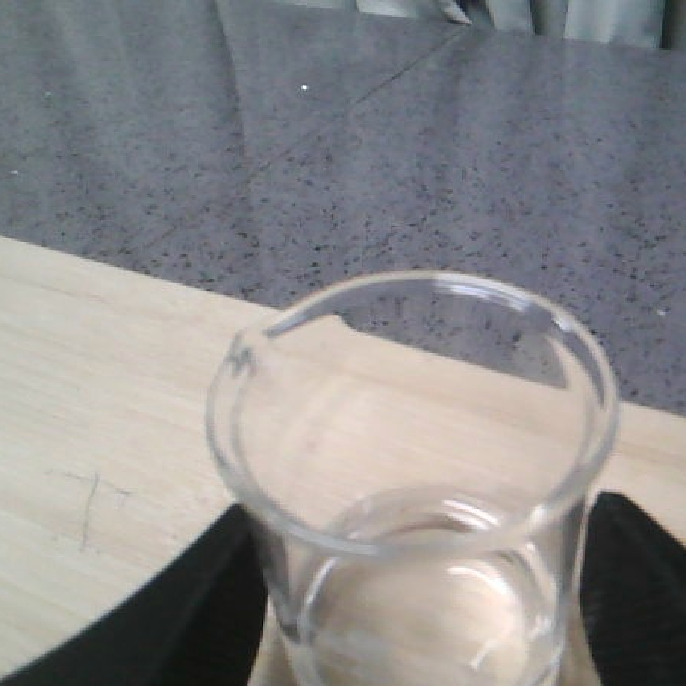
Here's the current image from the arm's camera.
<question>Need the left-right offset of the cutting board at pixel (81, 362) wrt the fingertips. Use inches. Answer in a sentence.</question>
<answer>I'd say 3.5 in left.</answer>
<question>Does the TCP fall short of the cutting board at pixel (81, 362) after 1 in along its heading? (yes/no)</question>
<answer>Yes.</answer>
